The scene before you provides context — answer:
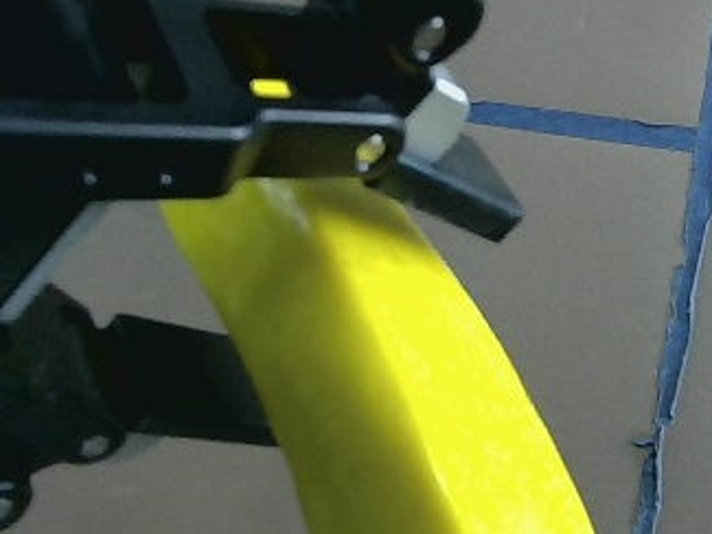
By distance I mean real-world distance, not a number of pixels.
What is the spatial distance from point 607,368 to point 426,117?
0.778 feet

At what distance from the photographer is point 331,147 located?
12.0cm

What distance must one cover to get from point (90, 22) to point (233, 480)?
291 mm

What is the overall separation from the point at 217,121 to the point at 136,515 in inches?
11.60

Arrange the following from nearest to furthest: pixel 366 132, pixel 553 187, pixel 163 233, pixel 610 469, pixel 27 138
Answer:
1. pixel 27 138
2. pixel 366 132
3. pixel 610 469
4. pixel 553 187
5. pixel 163 233

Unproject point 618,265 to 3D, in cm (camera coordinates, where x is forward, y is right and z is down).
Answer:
(35.7, 9.3, 0.0)

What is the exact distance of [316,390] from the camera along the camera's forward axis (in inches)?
5.15

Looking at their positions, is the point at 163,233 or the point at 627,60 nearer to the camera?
the point at 627,60

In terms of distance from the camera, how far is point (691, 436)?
0.335 metres

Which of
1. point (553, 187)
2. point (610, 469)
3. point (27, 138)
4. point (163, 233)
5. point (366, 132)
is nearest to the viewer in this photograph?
point (27, 138)

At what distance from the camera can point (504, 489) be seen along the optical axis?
122 mm

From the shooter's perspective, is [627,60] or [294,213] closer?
[294,213]

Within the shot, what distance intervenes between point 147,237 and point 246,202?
10.74 inches

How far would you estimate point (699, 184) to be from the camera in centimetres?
35.8

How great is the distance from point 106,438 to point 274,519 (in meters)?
0.241

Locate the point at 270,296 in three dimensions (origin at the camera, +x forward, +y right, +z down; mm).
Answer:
(138, -12, 4)

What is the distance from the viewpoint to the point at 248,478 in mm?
369

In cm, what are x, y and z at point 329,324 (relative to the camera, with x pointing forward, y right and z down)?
(13.1, -0.3, 0.7)

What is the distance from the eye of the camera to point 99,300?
1.324ft

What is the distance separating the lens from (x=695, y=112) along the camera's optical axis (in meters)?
0.366

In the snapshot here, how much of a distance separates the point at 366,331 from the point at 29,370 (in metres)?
0.040

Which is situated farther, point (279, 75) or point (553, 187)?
point (553, 187)

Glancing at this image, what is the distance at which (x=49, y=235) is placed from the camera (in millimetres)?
106
